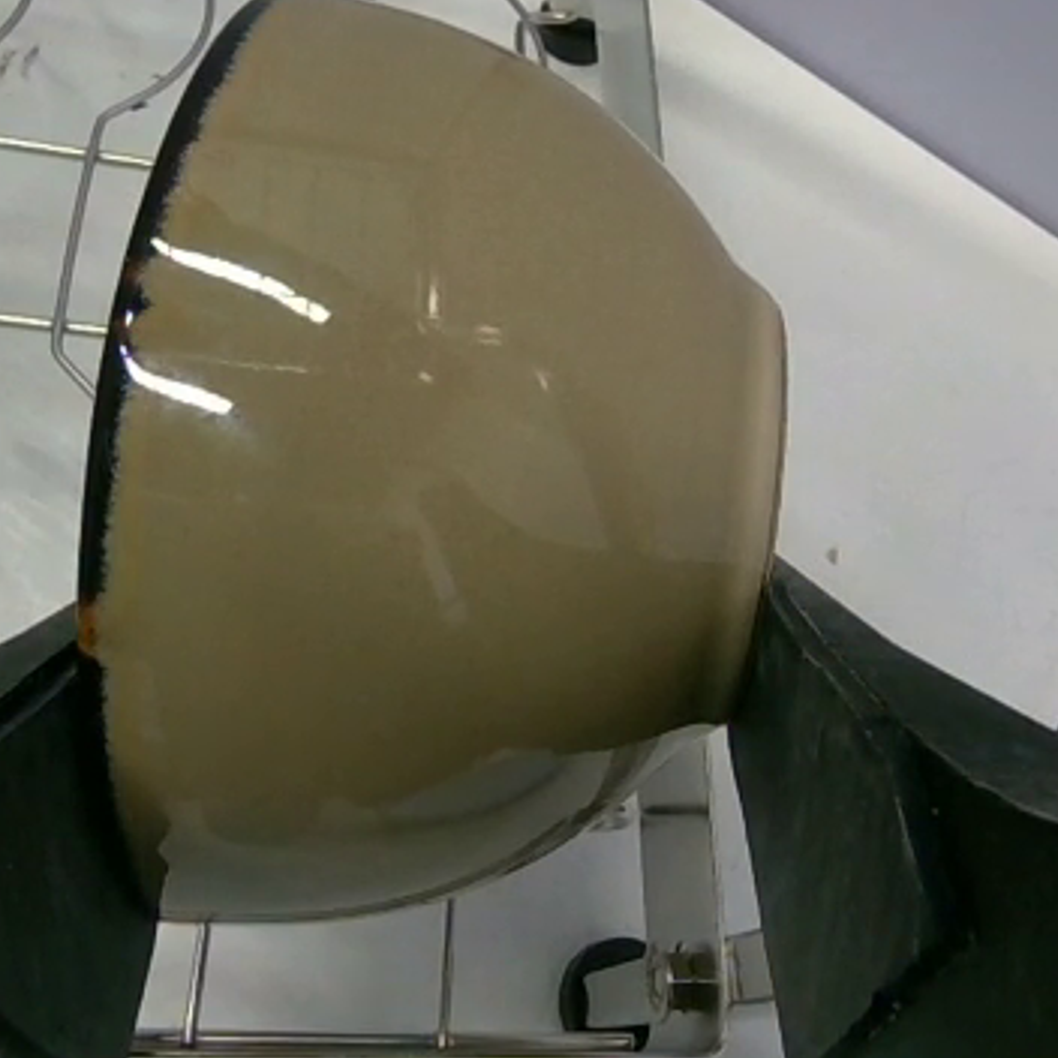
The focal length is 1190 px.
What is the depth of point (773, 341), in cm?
12.3
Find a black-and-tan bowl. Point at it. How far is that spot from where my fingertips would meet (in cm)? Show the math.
Where the fingertips would meet: pixel (462, 571), depth ≈ 14.9 cm
Black-and-tan bowl: pixel (422, 431), depth ≈ 9.8 cm
Forward = object depth − fingertip depth = 9.8 − 14.9 = -5.1 cm
Right of the fingertips ≈ -0.2 cm
Down from the fingertips ≈ -1.8 cm
Total distance = √(forward² + right² + down²) = √((-5.1)² + (-0.2)² + (-1.8)²) = 5.4 cm
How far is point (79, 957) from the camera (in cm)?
10.2
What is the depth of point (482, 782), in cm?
10.6
